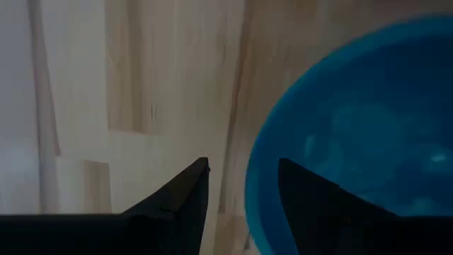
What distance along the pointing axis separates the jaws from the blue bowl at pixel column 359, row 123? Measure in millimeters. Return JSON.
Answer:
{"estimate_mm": 33}
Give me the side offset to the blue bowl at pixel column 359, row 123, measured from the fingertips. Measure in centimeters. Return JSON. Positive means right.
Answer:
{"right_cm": 6.8}
